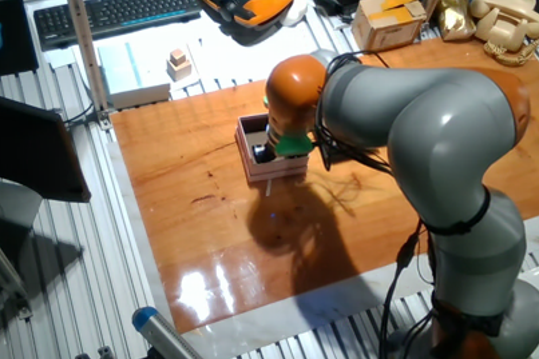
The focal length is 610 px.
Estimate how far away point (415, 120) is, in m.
0.80
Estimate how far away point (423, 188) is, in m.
0.80
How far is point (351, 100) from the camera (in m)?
0.95
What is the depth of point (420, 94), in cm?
89.8
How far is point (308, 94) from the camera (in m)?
1.09
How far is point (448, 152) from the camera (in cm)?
77.4
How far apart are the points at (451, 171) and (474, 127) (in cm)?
6.3
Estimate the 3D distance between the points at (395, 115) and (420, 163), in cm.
16.2
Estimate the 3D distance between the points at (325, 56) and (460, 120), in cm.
43.1
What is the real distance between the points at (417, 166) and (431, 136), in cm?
4.1
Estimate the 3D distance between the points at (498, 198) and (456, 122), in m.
0.16
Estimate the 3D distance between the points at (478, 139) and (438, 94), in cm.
8.7
